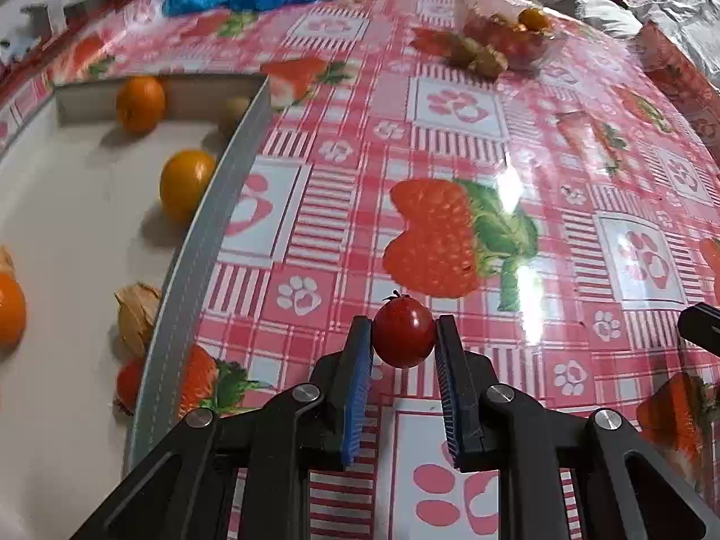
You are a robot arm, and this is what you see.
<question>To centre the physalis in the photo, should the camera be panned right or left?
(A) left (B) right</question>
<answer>(A)</answer>
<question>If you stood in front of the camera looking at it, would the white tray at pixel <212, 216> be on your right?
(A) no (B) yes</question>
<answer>(B)</answer>
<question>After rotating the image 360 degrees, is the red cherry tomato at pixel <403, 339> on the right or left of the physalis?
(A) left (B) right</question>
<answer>(B)</answer>
